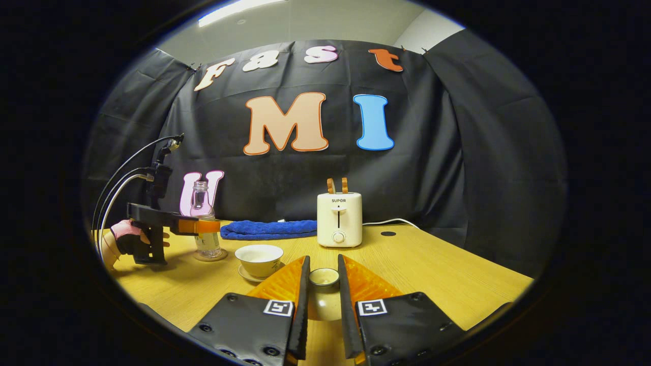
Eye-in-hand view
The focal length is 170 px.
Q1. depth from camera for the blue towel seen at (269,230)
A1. Maybe 52.7 centimeters.

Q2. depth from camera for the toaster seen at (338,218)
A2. Maybe 42.9 centimeters.

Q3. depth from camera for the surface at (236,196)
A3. Maybe 73.1 centimeters.

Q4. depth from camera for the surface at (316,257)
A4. Maybe 36.8 centimeters.

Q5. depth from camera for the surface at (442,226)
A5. Maybe 57.6 centimeters.

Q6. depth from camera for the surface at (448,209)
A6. Maybe 56.4 centimeters.

